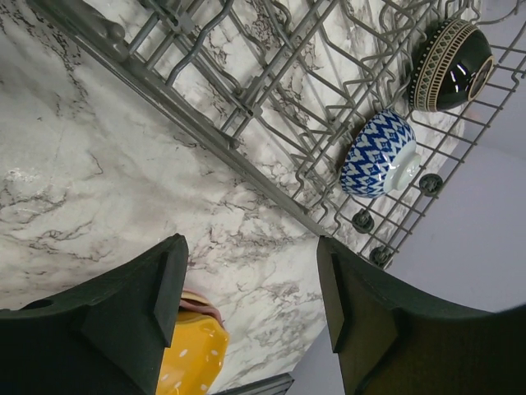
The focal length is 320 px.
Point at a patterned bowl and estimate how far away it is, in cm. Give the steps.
Position in the image: (382, 160)
Opposite edges: (358, 195), (407, 123)
Span in pixels = √((407 − 358)² + (195 − 123)²) = 87 px
Actual span ≈ 10.0 cm
Depth = focal length × actual span ÷ span in pixels = 320 × 10.0 ÷ 87 = 36.8 cm
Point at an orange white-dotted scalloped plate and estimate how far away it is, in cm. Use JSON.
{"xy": [192, 362], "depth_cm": 29.9}
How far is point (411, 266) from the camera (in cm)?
77.1
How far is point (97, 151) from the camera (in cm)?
18.7
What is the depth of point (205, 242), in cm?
29.8
